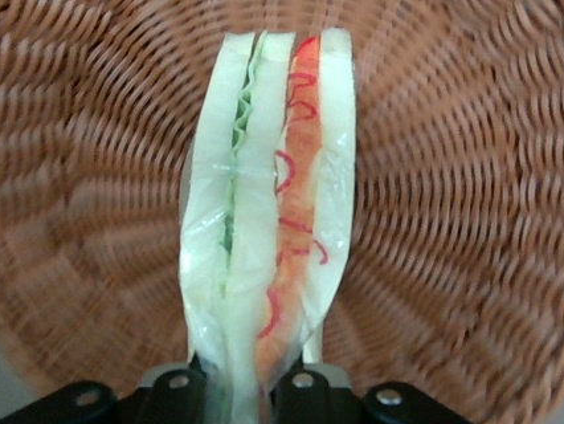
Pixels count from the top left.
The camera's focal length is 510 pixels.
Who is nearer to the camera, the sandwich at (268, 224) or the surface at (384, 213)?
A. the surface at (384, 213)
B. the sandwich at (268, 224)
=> B
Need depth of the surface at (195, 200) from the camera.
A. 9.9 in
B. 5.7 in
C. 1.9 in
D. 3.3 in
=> B
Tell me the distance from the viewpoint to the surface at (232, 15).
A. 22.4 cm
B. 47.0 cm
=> A
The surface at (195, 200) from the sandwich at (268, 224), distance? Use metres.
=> 0.022 m
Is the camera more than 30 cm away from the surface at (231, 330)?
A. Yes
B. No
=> B
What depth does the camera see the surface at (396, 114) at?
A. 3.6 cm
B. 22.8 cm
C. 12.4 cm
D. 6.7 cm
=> B
